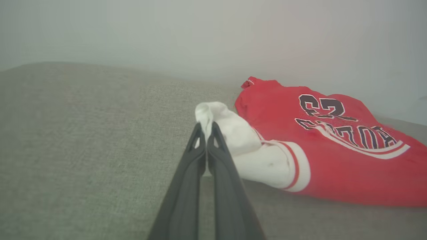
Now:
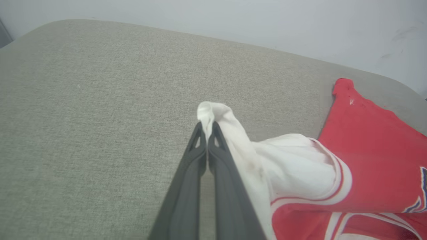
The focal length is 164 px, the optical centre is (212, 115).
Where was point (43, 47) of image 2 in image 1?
out of view
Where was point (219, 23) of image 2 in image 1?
[239, 65]
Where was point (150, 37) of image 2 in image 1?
[150, 102]
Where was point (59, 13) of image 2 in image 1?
[47, 45]
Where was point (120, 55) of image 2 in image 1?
[95, 152]
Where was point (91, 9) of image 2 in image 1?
[85, 43]
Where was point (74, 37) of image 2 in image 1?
[35, 105]
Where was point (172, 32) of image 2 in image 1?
[181, 88]
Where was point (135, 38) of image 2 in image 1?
[127, 106]
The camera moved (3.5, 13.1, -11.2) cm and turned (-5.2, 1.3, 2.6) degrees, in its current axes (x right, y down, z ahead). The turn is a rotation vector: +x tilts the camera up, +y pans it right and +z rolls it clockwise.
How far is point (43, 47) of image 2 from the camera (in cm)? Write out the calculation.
Same point in image 1: out of view, so can't triangulate
Estimated depth ≈ 26.5 cm
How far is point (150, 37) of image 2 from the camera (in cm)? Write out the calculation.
Same point in image 1: (150, 102)
Lens distortion: small
Corrected for the turn = (150, 102) rotated by (5.2, -1.3, -2.6) degrees = (144, 90)
Shift in y = 90 − 37 = 53 px
Pixels from centre = 90 − 115 = -25 px
Depth = (focal length × move down − pixels from centre × move ahead) ÷ shift = (164 × 13.1 − (-25) × (-11.2)) ÷ 53 = (2148.4 − 280) ÷ 53 = 1868.4 ÷ 53 = 35.3 cm
